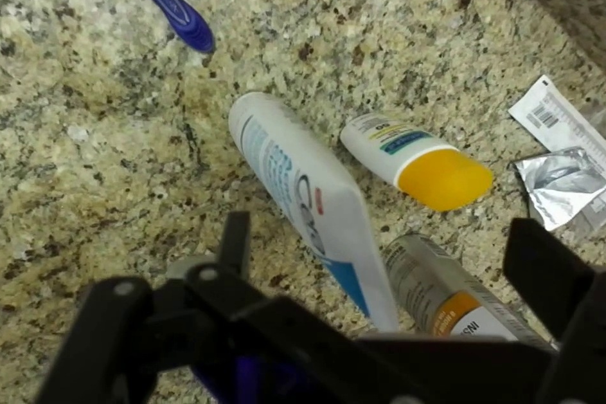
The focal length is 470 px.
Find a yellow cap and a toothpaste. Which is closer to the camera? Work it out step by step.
Yellow cap: pixel (443, 177), depth ≈ 22.9 cm
Toothpaste: pixel (309, 183), depth ≈ 14.6 cm
Compare the depths: 14.6 < 22.9
Closer to the camera: toothpaste
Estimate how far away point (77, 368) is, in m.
0.08
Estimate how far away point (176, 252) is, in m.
0.32
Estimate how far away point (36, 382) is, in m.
0.33
